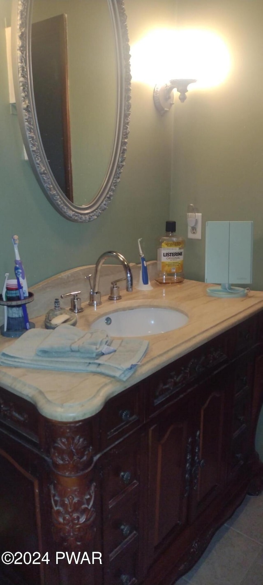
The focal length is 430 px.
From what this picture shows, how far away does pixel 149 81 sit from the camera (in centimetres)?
157

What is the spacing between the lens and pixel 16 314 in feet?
3.50

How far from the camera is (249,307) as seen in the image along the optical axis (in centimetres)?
134

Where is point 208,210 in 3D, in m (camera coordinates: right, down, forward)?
(0.31, -0.33, 1.70)

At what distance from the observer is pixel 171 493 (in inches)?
46.7

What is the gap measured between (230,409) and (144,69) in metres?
1.23

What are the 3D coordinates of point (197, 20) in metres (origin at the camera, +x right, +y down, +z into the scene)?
(0.25, -1.01, 1.59)

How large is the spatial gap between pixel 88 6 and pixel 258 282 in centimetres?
108

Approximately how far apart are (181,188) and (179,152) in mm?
143

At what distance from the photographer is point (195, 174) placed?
1.71 metres

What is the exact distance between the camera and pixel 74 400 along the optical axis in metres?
0.77

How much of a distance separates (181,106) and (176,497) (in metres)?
1.41

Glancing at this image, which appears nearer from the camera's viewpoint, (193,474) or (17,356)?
(17,356)

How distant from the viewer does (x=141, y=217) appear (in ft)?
5.44

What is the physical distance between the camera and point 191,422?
47.6 inches

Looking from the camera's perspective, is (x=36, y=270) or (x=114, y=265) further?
(x=114, y=265)

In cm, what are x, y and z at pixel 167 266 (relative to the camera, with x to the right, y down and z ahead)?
(14, -10, 165)

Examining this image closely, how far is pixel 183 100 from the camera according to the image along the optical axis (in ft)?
5.15

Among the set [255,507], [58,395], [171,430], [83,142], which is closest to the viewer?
[58,395]

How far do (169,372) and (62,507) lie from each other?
398mm

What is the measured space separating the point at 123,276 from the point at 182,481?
0.71 metres

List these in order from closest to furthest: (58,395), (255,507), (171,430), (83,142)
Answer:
(58,395) < (171,430) < (83,142) < (255,507)
